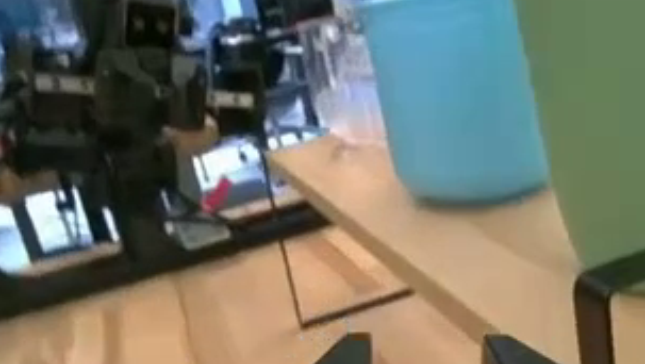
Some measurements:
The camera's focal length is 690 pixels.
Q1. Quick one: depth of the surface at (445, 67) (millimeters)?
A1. 273

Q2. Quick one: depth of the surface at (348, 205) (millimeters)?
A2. 342

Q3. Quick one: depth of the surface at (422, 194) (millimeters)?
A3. 307

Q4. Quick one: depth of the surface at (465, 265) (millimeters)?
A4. 241

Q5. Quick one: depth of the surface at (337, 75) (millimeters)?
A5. 434

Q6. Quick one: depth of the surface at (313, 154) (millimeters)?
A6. 469

